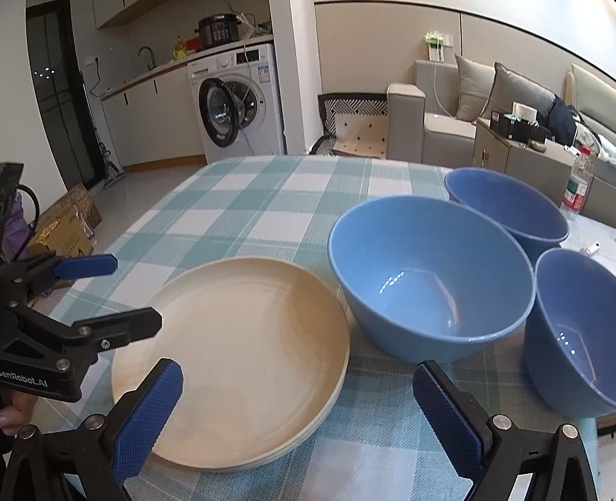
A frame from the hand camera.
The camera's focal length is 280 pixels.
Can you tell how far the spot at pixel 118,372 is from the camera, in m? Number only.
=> 0.177
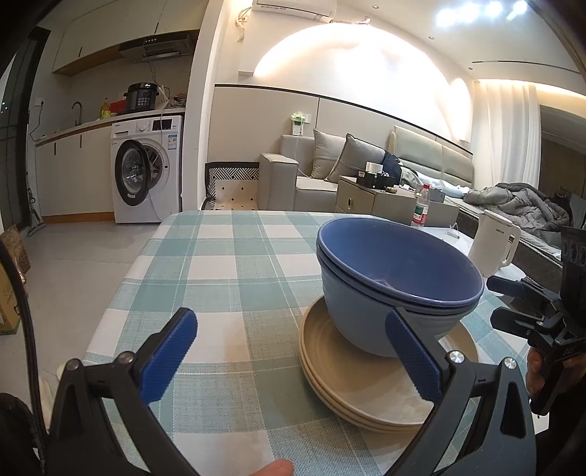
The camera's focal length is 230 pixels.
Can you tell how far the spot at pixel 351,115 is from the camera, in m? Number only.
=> 2.036
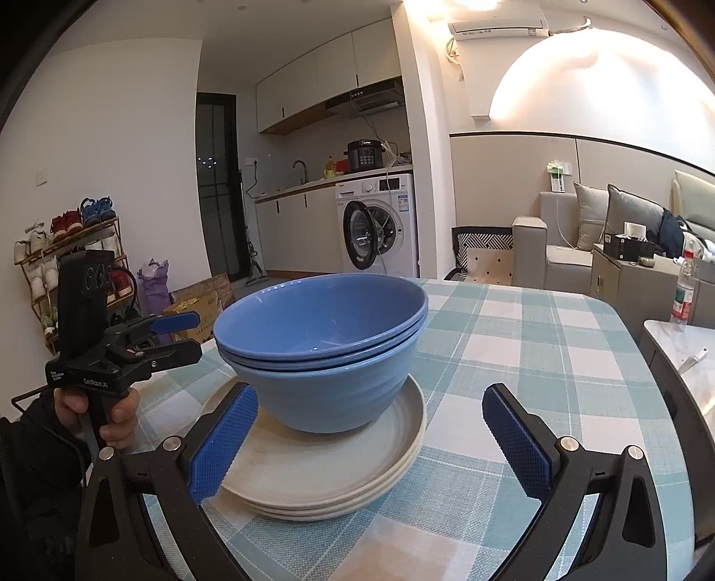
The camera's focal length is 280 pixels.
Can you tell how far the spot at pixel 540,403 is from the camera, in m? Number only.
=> 0.229
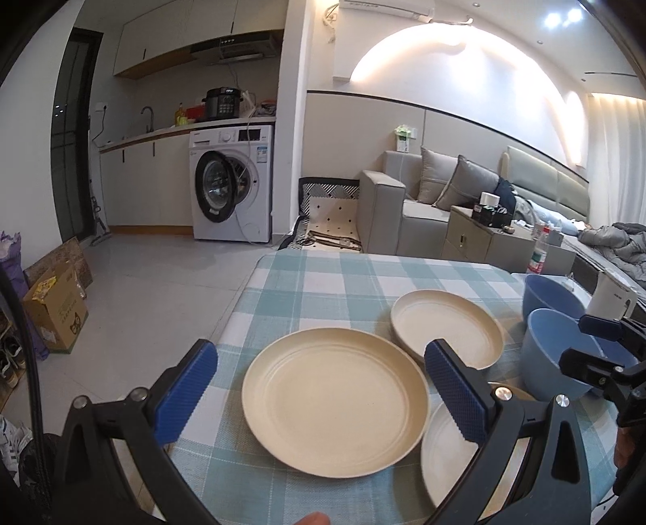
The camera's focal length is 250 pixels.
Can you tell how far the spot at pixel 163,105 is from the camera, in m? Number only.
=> 1.692
